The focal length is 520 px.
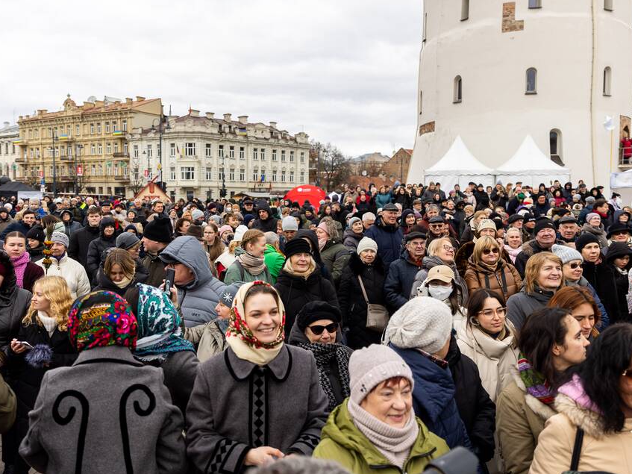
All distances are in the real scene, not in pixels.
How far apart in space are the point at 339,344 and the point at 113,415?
1.62 m

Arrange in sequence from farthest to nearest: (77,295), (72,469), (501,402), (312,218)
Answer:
(312,218), (77,295), (501,402), (72,469)

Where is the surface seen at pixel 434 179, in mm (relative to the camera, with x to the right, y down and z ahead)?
(5572, -2701, 24415)

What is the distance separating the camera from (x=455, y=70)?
32.2m

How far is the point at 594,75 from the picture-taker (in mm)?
30050

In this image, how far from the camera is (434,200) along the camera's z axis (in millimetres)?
15184

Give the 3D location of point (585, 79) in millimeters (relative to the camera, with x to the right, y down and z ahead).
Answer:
(15595, -9118, 29992)

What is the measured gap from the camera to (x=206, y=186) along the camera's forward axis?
247ft

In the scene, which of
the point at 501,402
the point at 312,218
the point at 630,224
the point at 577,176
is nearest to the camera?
the point at 501,402

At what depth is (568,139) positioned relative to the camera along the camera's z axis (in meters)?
30.3

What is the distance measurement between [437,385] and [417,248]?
10.3 ft

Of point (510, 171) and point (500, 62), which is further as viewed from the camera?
point (500, 62)

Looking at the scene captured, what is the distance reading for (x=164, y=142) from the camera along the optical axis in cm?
7468

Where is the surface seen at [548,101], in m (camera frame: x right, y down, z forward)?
(13.53, -7.92, 30.22)

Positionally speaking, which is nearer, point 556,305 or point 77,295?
point 556,305

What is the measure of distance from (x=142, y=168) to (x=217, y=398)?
255 feet

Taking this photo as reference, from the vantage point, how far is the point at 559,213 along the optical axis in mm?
10402

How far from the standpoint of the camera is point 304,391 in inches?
113

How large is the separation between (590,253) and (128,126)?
3091 inches

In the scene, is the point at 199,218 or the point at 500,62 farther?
the point at 500,62

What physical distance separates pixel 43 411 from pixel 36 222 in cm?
854

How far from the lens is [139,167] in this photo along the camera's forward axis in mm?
75623

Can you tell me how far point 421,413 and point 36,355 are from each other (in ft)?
9.21
